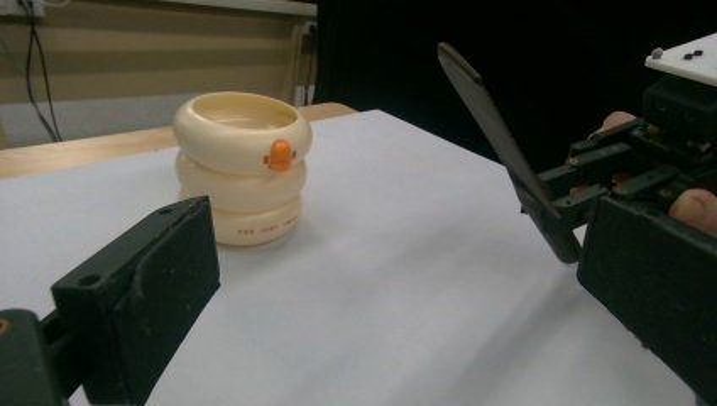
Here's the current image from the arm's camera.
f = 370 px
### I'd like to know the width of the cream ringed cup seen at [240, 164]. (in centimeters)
Probably around 10 cm.

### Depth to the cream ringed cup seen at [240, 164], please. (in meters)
0.25 m or so.

